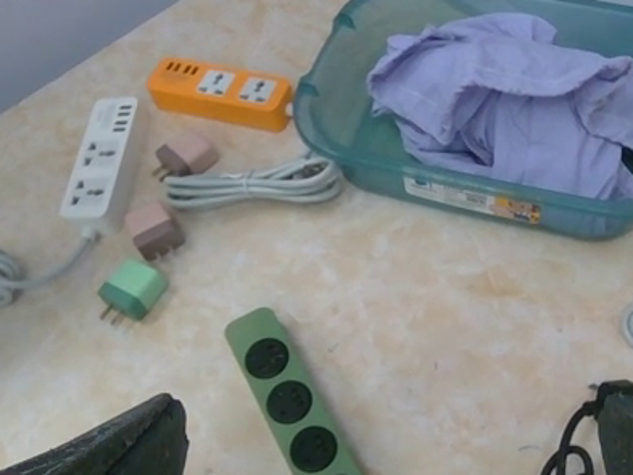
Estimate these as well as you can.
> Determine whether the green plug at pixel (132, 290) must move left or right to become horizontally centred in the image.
right
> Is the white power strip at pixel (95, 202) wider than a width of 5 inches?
no
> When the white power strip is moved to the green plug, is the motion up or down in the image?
down
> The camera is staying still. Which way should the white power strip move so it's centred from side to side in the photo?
right
